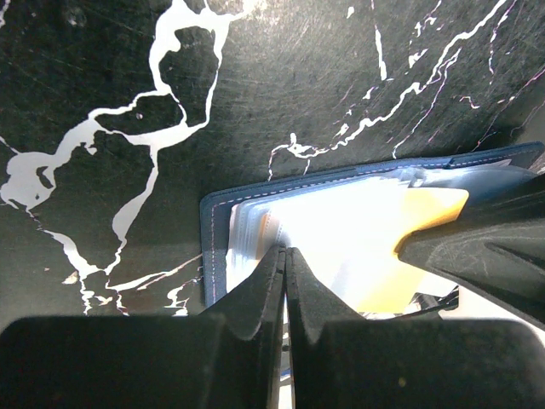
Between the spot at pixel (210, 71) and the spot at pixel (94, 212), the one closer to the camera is the spot at pixel (210, 71).
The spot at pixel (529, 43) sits 11.7 centimeters from the camera.
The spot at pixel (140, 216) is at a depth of 11.7 centimeters.
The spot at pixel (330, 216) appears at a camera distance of 14.6 centimeters.
